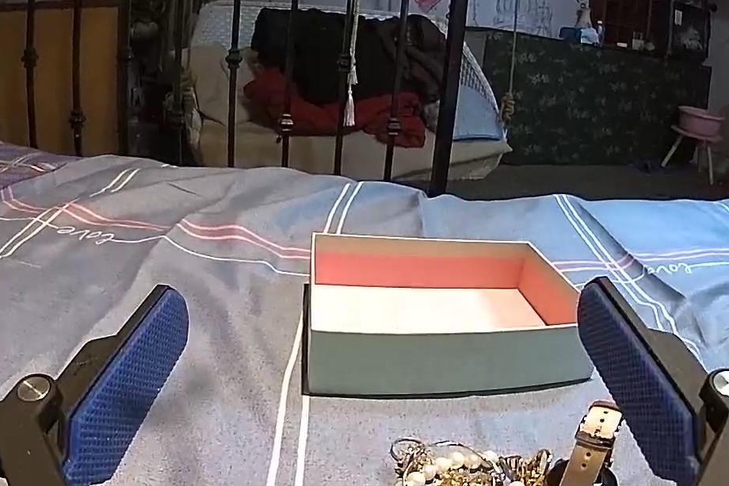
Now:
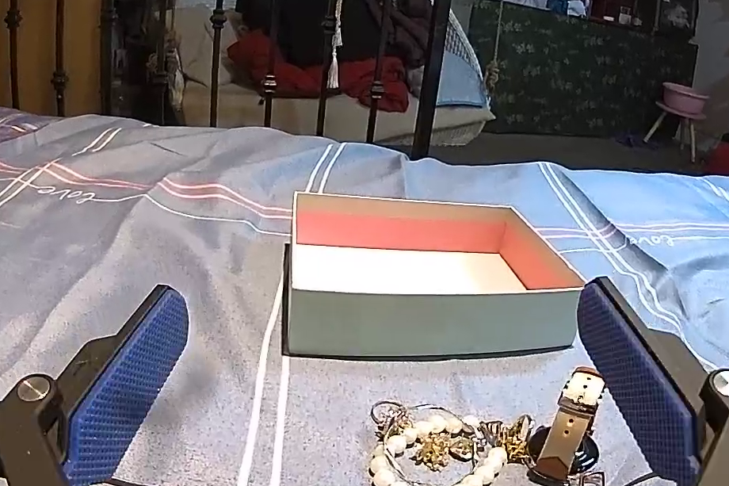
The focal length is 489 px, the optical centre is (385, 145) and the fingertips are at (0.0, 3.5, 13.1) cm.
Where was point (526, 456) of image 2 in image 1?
out of view
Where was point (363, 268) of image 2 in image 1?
[381, 307]
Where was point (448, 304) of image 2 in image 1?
[467, 342]
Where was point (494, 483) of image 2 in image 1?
out of view
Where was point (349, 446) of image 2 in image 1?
[369, 483]
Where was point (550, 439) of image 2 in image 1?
[568, 472]
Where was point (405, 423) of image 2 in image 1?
[424, 460]
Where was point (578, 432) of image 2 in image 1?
[595, 464]
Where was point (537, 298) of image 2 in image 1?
[556, 333]
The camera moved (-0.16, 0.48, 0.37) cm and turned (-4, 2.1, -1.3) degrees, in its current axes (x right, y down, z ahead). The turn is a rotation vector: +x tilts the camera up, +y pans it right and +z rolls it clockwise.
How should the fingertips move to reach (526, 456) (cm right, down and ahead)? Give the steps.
In image 1: out of view, so can't triangulate
Estimated depth ≈ 20.5 cm
Right of the camera ≈ 7.2 cm
Down from the camera ≈ 15.8 cm
From the fingertips = (right, down, depth) − fingertips = (7.2, 15.8, 20.5) − (0.0, 3.5, 13.1) = (7.2, 12.3, 7.4) cm
Would closing now pinch that exact spot? no
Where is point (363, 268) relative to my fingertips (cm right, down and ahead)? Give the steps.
In image 1: (381, 307)
Lens distortion: small
Without the rotation = (381, 307) rotated by (4, -2.1, 1.3) degrees = (360, 270)
Parallax in x = 360 − 363 = -3 px, too small to triangulate
Estimated depth ≈ 38.6 cm
Right of the camera ≈ -1.8 cm
Down from the camera ≈ 9.9 cm
From the fingertips = (right, down, depth) − fingertips = (-1.8, 9.9, 38.6) − (0.0, 3.5, 13.1) = (-1.8, 6.4, 25.5) cm
Would closing now pinch that exact spot? no
